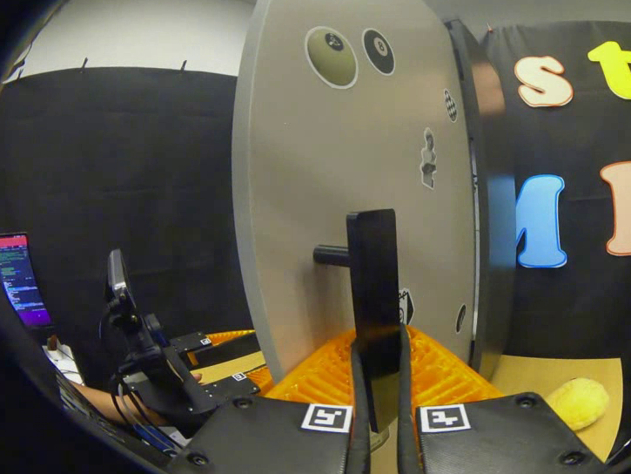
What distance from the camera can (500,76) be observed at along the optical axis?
63.6 cm

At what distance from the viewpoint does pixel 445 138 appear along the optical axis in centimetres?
27.2

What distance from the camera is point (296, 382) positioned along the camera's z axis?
9.4 cm

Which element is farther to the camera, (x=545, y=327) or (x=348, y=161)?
(x=545, y=327)

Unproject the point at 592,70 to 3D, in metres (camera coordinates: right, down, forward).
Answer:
(0.850, -0.612, 0.389)

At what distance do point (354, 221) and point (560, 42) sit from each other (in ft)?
3.73

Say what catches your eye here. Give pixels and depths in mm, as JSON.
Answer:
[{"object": "flat black door handle", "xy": [373, 276], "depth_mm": 109}]

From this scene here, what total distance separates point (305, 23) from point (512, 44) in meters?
1.03

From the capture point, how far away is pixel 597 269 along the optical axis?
1.620 feet

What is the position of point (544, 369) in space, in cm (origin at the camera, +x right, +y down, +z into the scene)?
(61.5, 46.9, 51.9)

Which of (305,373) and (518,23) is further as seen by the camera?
(518,23)

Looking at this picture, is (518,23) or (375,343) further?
(518,23)

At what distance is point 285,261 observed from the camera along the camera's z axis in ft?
0.39

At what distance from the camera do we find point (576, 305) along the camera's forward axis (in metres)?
0.55

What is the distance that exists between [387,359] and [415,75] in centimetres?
27.2

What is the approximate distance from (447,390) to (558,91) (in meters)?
1.00

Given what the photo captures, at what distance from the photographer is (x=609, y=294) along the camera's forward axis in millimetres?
462

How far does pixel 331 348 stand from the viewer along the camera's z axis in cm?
12.1
